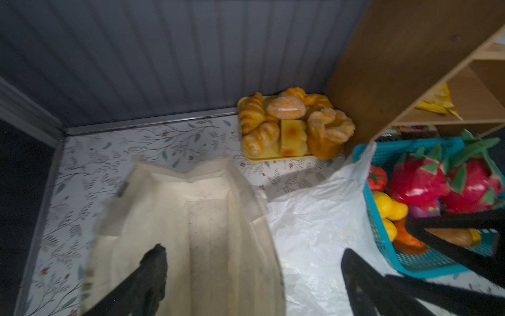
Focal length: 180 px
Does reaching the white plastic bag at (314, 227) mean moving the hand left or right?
right
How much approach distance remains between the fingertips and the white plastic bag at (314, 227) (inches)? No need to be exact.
8 in
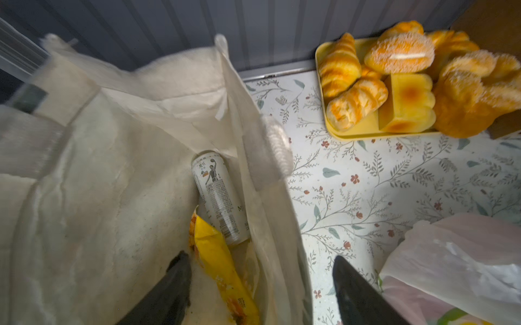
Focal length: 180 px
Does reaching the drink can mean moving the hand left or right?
left
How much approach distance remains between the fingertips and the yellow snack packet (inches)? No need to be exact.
3 in
